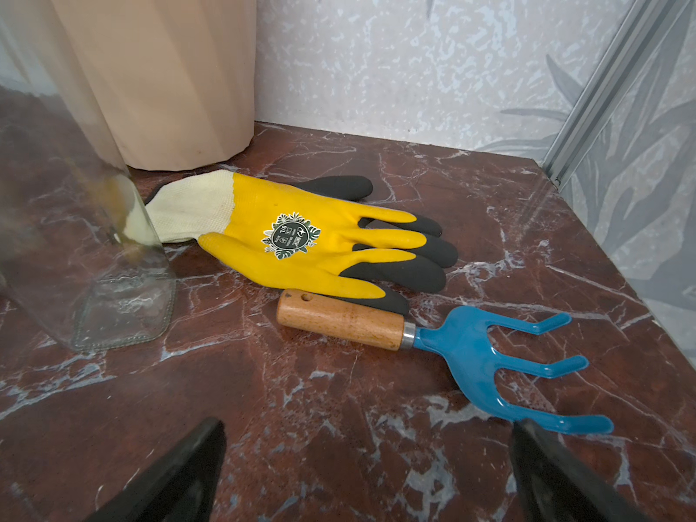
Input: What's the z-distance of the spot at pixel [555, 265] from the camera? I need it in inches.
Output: About 10.5 inches from the camera.
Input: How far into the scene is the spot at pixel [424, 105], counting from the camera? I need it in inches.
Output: Its depth is about 15.8 inches.
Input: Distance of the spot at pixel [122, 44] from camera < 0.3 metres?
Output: Yes
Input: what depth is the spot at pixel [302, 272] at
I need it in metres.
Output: 0.208 metres, roughly.
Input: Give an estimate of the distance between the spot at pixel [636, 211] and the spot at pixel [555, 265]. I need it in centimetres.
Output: I'd say 16.9 centimetres.
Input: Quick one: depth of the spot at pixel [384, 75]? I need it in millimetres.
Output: Depth: 380 millimetres.
